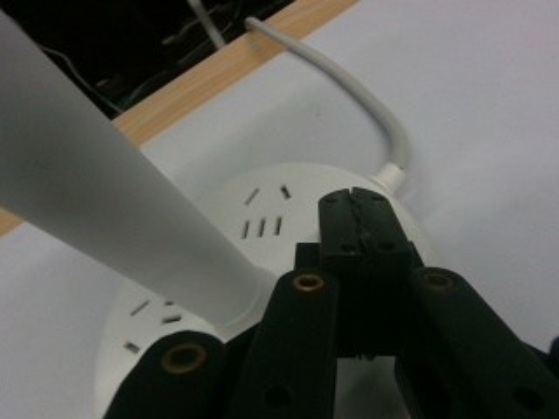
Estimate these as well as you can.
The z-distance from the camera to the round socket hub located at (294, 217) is 132 millimeters.
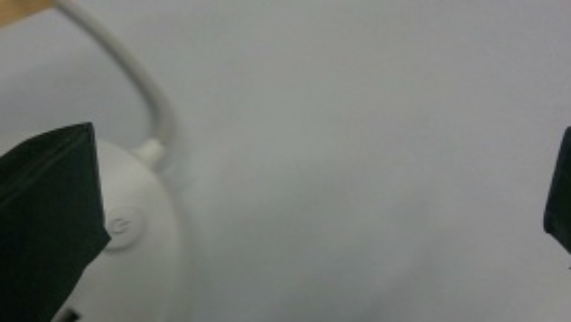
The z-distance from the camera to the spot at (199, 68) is 243 millimeters.
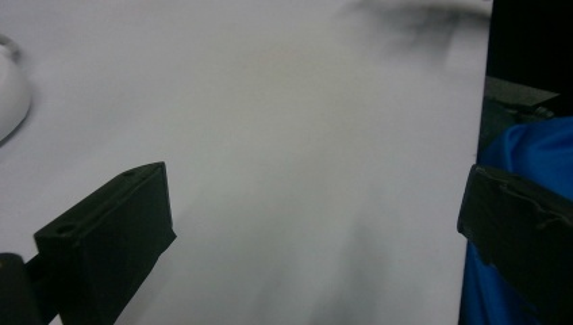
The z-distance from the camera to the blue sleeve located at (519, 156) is 218 millimeters.
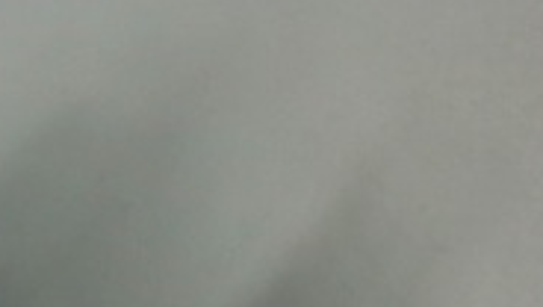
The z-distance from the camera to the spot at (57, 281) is 167 millimeters.
